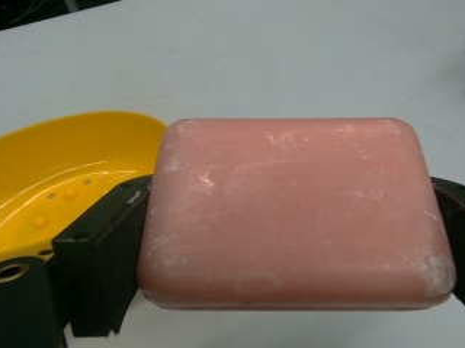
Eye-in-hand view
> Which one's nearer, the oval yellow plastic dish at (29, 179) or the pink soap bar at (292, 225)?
pink soap bar
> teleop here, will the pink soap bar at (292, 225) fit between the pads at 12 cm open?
Yes.
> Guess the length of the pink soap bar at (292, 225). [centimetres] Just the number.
7
